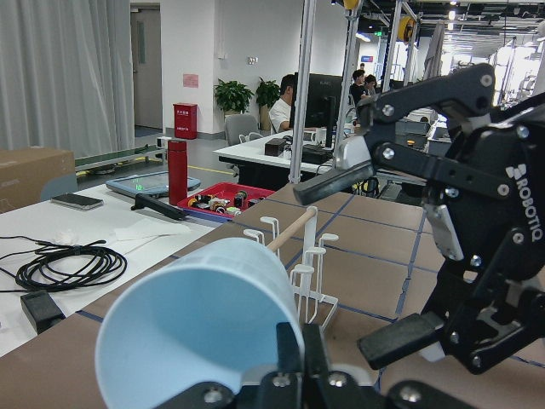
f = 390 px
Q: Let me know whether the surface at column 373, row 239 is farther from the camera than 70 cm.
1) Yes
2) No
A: 1) Yes
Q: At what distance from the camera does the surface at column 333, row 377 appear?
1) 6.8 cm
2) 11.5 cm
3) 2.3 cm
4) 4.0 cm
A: 2) 11.5 cm
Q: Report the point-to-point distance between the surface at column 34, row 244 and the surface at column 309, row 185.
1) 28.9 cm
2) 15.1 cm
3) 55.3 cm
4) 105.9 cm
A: 4) 105.9 cm
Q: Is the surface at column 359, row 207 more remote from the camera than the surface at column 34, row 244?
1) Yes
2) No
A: 1) Yes
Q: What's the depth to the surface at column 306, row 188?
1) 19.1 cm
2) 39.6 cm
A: 1) 19.1 cm
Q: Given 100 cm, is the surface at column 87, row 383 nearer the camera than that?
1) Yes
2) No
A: 1) Yes
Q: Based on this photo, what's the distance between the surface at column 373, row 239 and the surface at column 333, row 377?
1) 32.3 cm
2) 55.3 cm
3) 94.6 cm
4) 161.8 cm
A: 3) 94.6 cm
